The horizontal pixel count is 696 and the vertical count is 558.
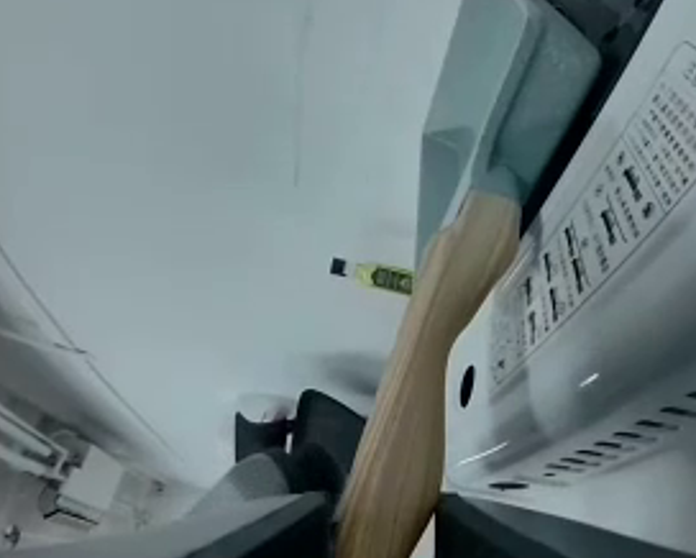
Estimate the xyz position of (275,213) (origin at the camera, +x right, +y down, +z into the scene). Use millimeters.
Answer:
(-152, -136, 796)

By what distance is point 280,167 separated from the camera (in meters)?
0.706

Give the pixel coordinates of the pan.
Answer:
(492, 101)

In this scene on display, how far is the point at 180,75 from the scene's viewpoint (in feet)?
1.962

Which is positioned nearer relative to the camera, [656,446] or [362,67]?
[656,446]

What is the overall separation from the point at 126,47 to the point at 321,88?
0.350 metres

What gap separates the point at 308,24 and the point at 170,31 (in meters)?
0.230

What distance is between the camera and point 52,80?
2.059 ft

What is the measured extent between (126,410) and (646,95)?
275.4 centimetres

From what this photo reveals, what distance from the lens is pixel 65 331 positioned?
1.494 m

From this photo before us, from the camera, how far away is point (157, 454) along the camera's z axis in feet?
10.567

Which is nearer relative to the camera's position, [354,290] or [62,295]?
[354,290]

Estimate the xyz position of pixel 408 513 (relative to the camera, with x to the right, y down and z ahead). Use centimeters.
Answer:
(1.7, 6.8, 9.9)

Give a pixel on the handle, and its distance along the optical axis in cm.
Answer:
(415,398), 11.4 cm

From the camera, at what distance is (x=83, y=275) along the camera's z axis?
113.1 cm

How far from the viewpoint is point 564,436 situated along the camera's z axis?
4.82 inches

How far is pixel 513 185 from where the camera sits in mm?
155

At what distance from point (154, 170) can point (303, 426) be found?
89.7cm

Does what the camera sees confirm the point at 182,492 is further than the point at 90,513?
Yes
